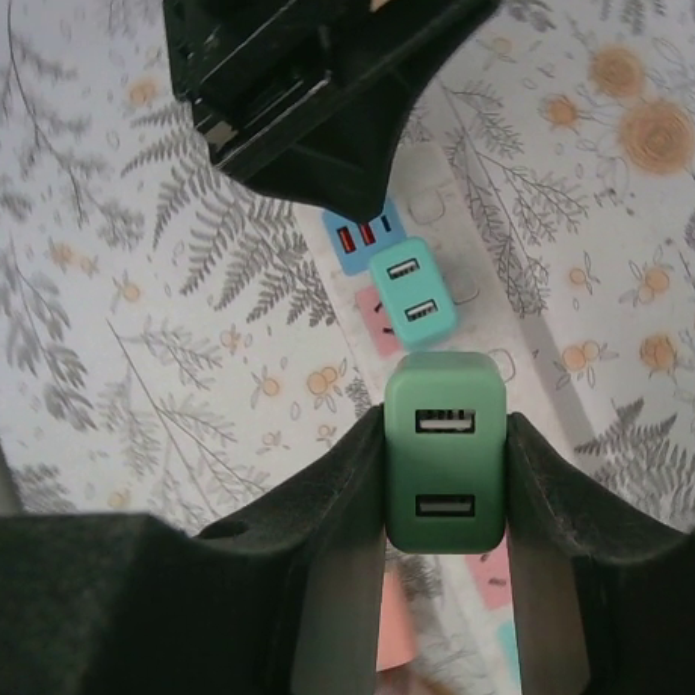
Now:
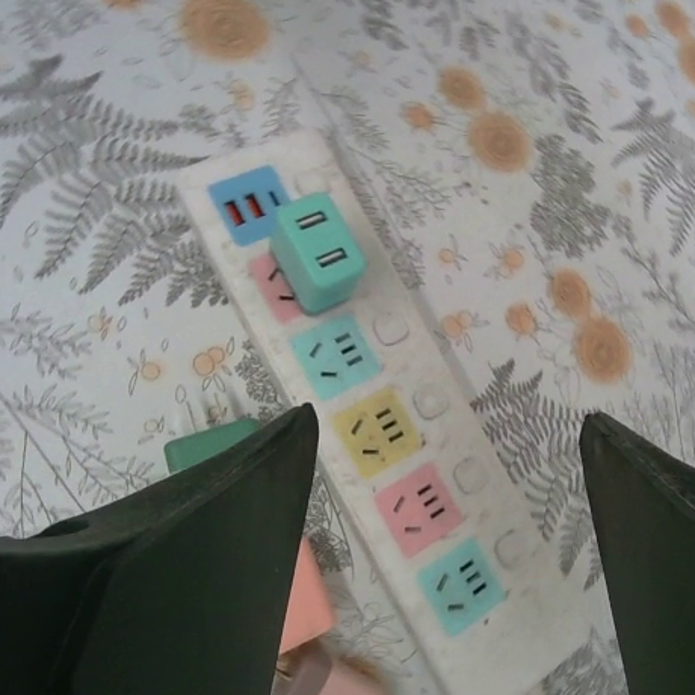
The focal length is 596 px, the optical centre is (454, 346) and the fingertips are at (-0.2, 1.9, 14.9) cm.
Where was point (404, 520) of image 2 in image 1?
[489, 571]
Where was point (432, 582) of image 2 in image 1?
[512, 639]
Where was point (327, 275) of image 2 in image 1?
[414, 329]
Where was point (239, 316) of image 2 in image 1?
[347, 343]
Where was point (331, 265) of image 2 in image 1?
[420, 318]
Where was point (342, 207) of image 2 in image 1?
[455, 232]
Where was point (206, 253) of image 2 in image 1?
[320, 277]
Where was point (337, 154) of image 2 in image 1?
[463, 163]
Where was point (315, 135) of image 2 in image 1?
[437, 148]
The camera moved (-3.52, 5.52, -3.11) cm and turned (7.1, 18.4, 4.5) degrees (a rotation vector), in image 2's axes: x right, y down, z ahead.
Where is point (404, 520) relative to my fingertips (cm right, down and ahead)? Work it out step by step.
Match in image 1: (489, 571)
Lens distortion: small
Corrected for the turn = (489, 571) rotated by (-7.1, -18.4, -4.5) degrees = (313, 673)
Parallax in y = 673 - 520 = 153 px
Pixels from centre = 673 - 346 = 327 px
Depth = (focal length * move down - pixels from centre * move ahead) / parallax = (596 * 5.52 - 327 * (-3.11)) / 153 = (3289.92 - (-1016.97)) / 153 = 4306.89 / 153 = 28.1 cm
Right of the camera = (x - centre x) * depth / focal length = (404 - 454) * 28.1 / 596 = -2.4 cm
Down from the camera = (y - centre y) * depth / focal length = (520 - 346) * 28.1 / 596 = 8.2 cm
Offset = (right, down, depth) - fingertips = (-2.4, 8.2, 28.1) - (-0.2, 1.9, 14.9) = (-2.2, 6.3, 13.2) cm
Is that point where the fingertips would close? no
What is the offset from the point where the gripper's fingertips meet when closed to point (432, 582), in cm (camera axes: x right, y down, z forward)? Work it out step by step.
Match in image 1: (512, 639)
Lens distortion: small
Corrected for the turn = (512, 639) rotated by (-7.1, -18.4, -4.5) degrees = (344, 745)
Parallax in y = 745 - 582 = 163 px
Pixels from centre = 745 - 346 = 399 px
Depth = (focal length * move down - pixels from centre * move ahead) / parallax = (596 * 5.52 - 399 * (-3.11)) / 163 = (3289.92 - (-1240.89)) / 163 = 4530.81 / 163 = 27.8 cm
Right of the camera = (x - centre x) * depth / focal length = (432 - 454) * 27.8 / 596 = -1.0 cm
Down from the camera = (y - centre y) * depth / focal length = (582 - 346) * 27.8 / 596 = 11.0 cm
Offset = (right, down, depth) - fingertips = (-1.0, 11.0, 27.8) - (-0.2, 1.9, 14.9) = (-0.8, 9.1, 12.9) cm
Is that point where the fingertips would close? no
